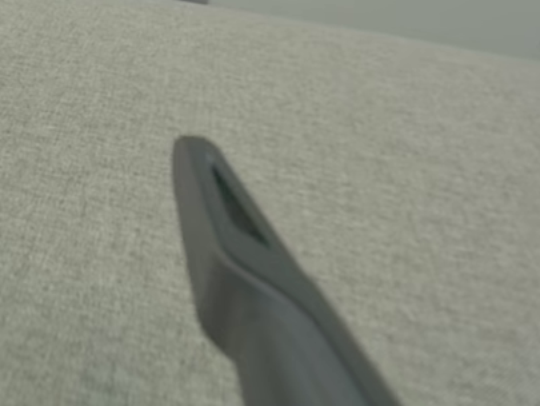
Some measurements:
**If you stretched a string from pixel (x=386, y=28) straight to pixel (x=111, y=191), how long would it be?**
About 0.459 m.

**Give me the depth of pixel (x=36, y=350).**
About 0.142 m.

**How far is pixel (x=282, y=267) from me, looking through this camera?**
About 0.085 m.

